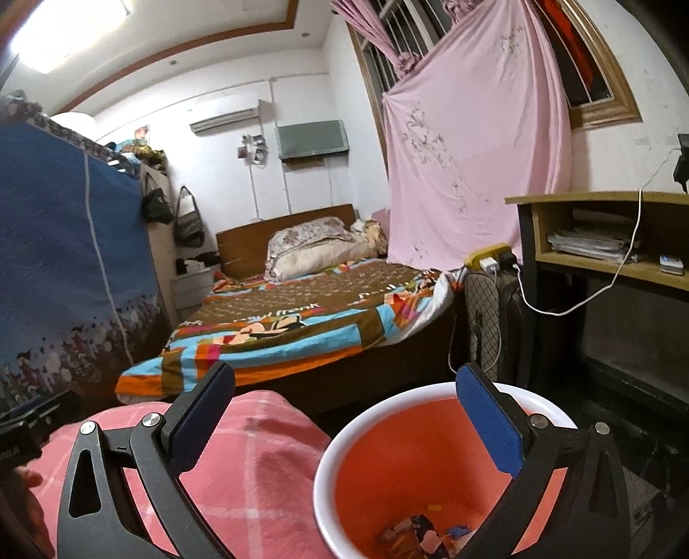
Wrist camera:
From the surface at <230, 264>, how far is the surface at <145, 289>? Roughly 1.03 m in a straight line.
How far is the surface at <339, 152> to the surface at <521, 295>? roughly 2.49 m
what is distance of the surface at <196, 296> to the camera Roughly 2.02 m.
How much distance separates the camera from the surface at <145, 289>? 1.43 m from the camera.
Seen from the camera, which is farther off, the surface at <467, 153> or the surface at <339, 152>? The surface at <339, 152> lies farther out.
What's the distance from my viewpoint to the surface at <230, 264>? 2.40 m, roughly.
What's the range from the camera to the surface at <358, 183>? 2.48 m from the camera.
